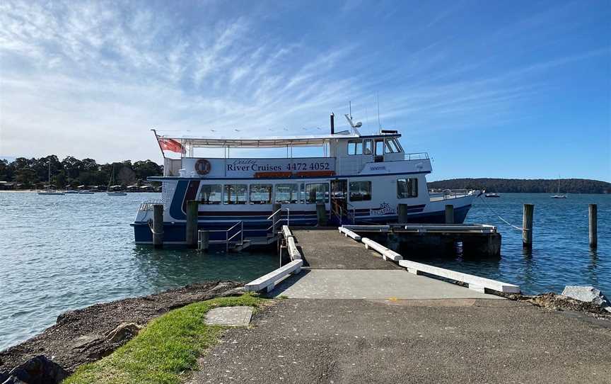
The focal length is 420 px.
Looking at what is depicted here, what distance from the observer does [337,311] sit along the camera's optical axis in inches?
291

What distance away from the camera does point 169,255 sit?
20.7 meters

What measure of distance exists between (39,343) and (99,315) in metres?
1.63

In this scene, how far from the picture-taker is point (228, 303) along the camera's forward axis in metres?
7.66

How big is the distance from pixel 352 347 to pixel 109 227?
3592cm

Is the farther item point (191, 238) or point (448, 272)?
point (191, 238)

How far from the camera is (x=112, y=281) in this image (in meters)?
16.0

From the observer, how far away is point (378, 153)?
74.8 feet

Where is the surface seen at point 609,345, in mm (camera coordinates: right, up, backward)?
(4165, -2095, -5730)

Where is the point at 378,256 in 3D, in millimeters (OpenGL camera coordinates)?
(2347, -2052, -13430)

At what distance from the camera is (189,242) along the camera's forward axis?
21.7m

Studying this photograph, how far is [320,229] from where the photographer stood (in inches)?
800

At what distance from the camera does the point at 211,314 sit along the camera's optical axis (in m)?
7.04

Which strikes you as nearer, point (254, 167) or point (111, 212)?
point (254, 167)

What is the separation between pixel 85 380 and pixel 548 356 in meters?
5.51

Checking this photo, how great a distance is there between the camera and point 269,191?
2286cm

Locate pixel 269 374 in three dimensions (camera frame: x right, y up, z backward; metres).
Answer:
(-0.41, -2.08, -4.77)

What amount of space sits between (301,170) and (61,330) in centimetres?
1549

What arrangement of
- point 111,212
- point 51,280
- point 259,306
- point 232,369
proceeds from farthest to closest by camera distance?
1. point 111,212
2. point 51,280
3. point 259,306
4. point 232,369

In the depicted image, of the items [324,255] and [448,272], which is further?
[324,255]

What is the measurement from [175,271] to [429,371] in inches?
566

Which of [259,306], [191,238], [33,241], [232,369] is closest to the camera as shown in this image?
[232,369]

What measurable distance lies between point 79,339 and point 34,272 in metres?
11.8
